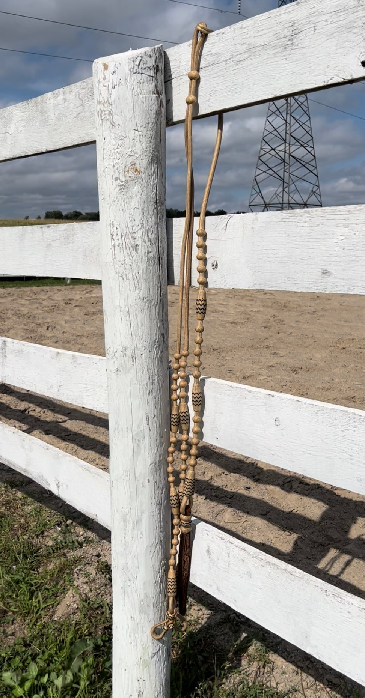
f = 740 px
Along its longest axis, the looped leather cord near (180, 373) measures 112 centimeters.
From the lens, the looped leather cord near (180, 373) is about 134 centimeters away.
